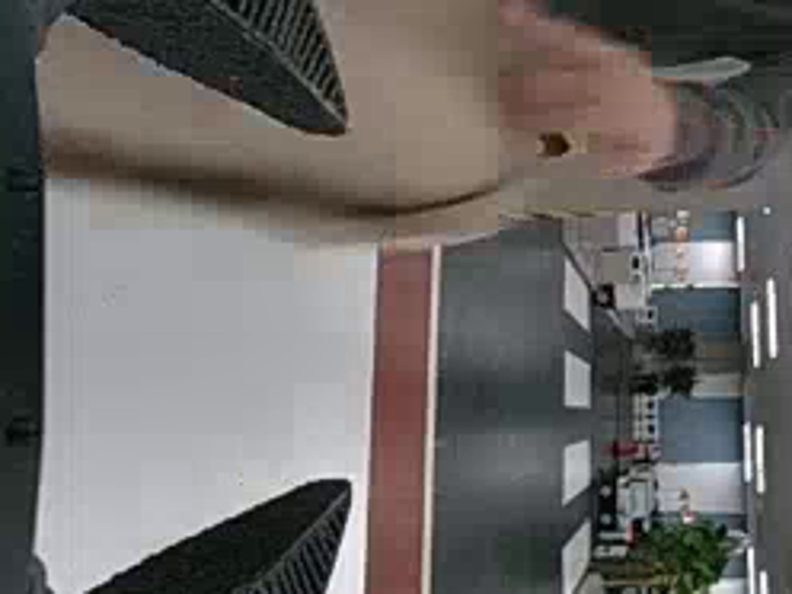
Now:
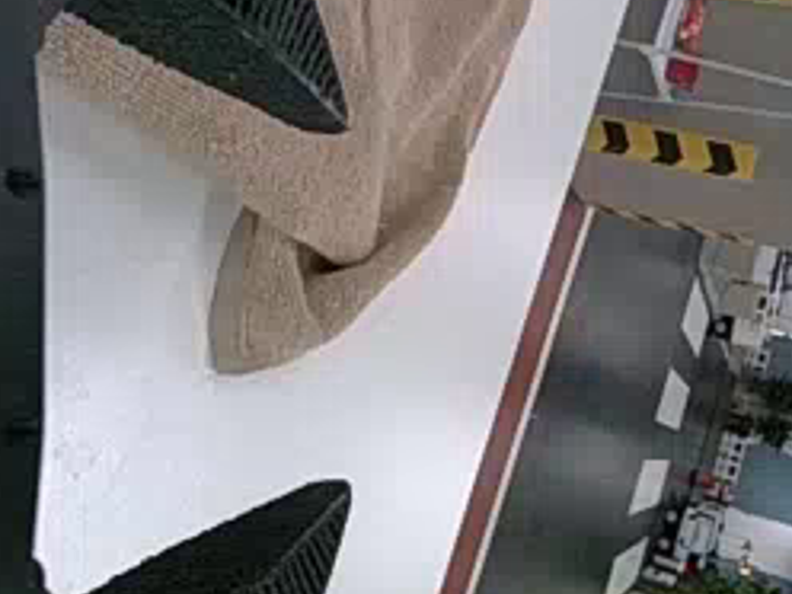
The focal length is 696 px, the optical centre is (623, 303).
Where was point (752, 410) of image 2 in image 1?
[654, 367]
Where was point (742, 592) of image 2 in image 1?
[691, 540]
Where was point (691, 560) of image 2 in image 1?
[636, 526]
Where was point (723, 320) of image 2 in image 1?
[603, 290]
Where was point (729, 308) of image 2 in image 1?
[606, 276]
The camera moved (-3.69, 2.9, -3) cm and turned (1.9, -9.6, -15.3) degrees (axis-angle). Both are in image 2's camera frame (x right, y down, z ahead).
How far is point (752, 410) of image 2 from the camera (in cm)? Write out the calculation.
Same point in image 1: (654, 367)
Lens distortion: small
Without the rotation = (654, 367) rotated by (-1.9, 9.6, 15.3) degrees = (750, 413)
Parallax in y = 413 - 410 = 3 px, too small to triangulate
Estimated depth: about 1368.5 cm
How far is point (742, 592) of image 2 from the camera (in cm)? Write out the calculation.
Same point in image 1: (691, 540)
Lens distortion: small
Without the rotation = (691, 540) rotated by (-1.9, 9.6, 15.3) degrees = (740, 597)
Parallax in y = 597 - 592 = 5 px, too small to triangulate
Estimated depth: about 905.0 cm
